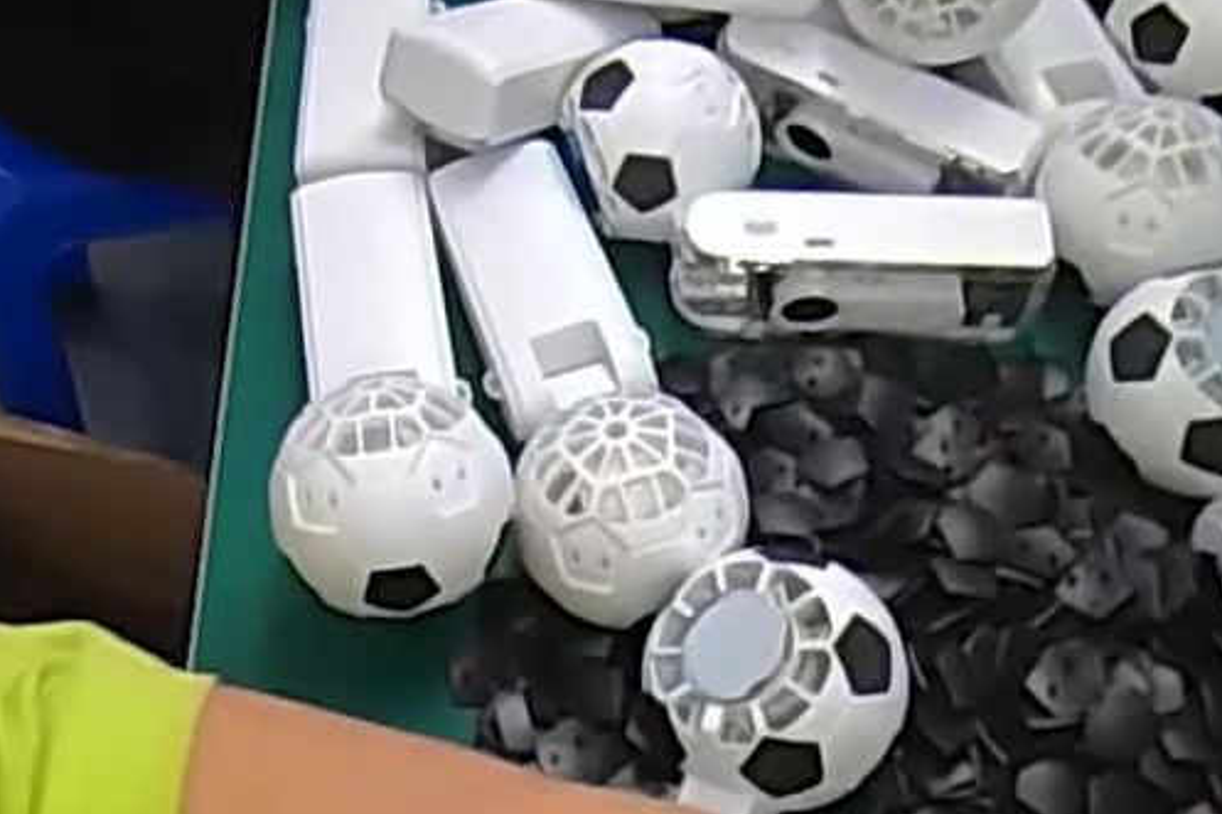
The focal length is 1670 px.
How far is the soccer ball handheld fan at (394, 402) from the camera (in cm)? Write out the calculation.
Edges: (392, 172), (389, 619)
Physical size ≈ 13.1 cm
Apparent size = √((392 − 389)² + (619 − 172)²) = 447 px
Distance from the camera = focal length × physical size / apparent size = 1670 × 13.1 / 447 = 48.9 cm
